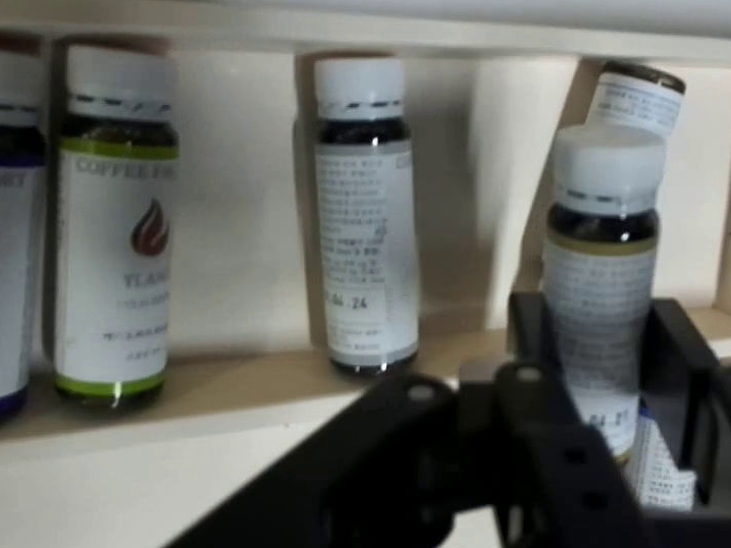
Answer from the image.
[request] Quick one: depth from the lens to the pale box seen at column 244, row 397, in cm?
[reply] Roughly 18.9 centimetres.
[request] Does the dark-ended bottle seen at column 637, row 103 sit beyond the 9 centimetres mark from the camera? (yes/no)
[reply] Yes.
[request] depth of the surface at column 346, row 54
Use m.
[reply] Roughly 0.183 metres.
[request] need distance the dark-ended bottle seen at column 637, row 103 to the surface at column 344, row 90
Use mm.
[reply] Roughly 82 millimetres.
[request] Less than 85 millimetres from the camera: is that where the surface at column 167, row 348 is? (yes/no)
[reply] No.
